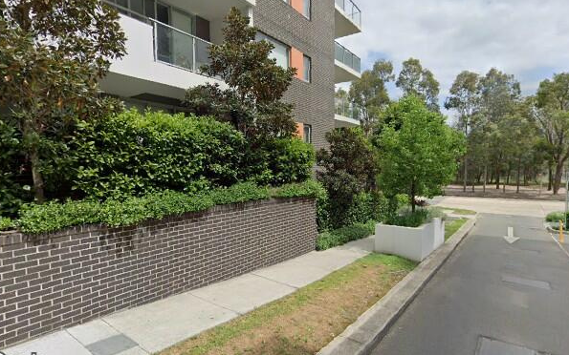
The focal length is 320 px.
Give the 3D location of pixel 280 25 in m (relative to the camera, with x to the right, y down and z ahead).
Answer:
(-0.15, -6.10, 12.68)

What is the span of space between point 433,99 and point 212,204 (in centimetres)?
4173

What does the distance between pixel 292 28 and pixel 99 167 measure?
10970mm

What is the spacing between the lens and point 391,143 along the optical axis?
9.55 m

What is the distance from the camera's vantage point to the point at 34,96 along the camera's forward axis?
4.07m

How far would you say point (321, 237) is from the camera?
30.7 ft

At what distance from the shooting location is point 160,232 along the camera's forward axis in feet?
17.2

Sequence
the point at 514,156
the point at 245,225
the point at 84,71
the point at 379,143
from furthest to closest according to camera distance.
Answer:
the point at 514,156, the point at 379,143, the point at 245,225, the point at 84,71

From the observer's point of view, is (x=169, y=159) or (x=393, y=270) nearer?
(x=169, y=159)

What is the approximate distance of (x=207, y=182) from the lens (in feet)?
20.8

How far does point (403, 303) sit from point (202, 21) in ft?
34.2

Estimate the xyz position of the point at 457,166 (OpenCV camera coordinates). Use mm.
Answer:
(5498, -349, 9880)

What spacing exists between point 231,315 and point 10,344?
2610mm

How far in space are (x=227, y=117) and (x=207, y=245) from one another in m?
3.14

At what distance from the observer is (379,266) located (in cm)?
744

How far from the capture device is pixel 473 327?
4.74 m

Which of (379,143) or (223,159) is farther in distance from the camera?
(379,143)

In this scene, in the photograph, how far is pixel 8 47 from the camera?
357 centimetres

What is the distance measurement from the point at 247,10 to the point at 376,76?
3205 cm

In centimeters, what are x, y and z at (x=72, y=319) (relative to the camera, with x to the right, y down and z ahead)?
(-284, 190, 427)

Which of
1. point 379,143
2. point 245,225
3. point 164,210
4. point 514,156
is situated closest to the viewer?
point 164,210

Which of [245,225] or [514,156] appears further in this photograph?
[514,156]

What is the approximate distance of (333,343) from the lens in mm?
3981
